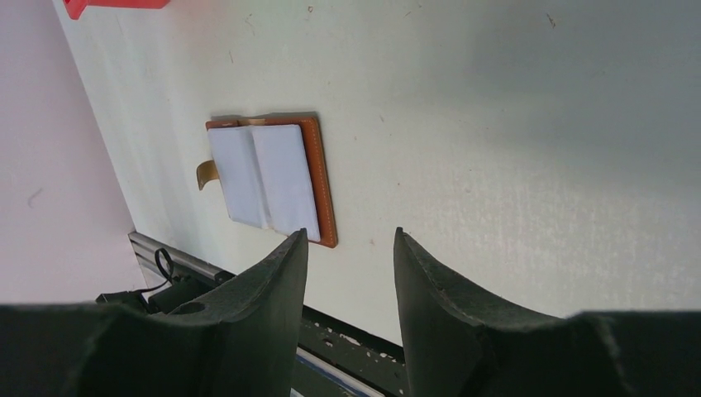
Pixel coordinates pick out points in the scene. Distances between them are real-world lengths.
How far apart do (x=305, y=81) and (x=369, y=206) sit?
99 mm

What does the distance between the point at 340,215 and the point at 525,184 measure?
0.138 metres

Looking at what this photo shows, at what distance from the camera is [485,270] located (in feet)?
0.672

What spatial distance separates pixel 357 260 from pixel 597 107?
0.605 feet

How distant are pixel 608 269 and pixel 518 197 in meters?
0.050

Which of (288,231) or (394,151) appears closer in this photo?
(394,151)

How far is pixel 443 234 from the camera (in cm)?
21.6

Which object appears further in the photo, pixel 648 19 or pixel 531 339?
pixel 648 19

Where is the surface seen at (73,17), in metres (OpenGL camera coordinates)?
(-0.239, 0.155, -0.301)

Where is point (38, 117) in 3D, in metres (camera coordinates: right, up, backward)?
(-0.536, 0.137, -0.599)

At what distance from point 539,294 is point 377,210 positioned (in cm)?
10.9

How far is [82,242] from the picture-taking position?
0.665 meters

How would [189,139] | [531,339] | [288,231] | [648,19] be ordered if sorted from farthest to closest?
[189,139]
[288,231]
[648,19]
[531,339]

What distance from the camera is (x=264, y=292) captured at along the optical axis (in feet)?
0.275

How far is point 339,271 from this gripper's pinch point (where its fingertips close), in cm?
15.5

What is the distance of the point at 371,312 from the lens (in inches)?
11.28

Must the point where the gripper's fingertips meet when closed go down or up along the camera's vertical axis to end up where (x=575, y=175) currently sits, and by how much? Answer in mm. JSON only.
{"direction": "up", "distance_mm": 27}

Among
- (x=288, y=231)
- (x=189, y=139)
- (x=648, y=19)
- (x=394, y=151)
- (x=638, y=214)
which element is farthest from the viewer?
(x=189, y=139)

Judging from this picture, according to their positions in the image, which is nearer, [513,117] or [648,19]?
[648,19]

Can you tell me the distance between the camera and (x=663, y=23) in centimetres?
12.5

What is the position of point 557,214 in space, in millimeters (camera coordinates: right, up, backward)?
(97, -8, -169)

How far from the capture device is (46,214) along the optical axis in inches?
24.51

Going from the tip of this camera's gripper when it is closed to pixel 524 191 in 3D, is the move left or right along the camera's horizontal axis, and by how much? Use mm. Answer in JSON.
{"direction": "right", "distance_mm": 86}

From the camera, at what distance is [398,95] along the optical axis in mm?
206

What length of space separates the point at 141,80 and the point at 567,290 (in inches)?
19.29

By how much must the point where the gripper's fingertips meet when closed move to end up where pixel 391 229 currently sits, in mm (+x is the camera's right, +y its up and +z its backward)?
(27, -4, -94)

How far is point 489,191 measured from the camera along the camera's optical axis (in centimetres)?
18.7
